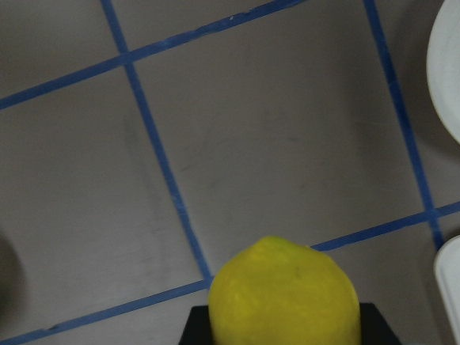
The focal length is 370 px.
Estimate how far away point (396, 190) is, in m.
0.369
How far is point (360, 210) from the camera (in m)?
0.373
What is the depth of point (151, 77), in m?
0.358
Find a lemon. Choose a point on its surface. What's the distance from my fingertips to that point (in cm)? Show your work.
Where the fingertips would meet: pixel (282, 323), depth ≈ 16.0 cm
Lemon: pixel (286, 316), depth ≈ 13.2 cm
Ahead = object depth - fingertip depth = 13.2 - 16.0 = -2.8 cm
Right of the fingertips ≈ -0.1 cm
Down from the fingertips ≈ -1.3 cm
Straight-line distance = sqrt(ahead^2 + right^2 + down^2) = sqrt((-2.8)^2 + (-0.1)^2 + (-1.3)^2) = 3.1 cm
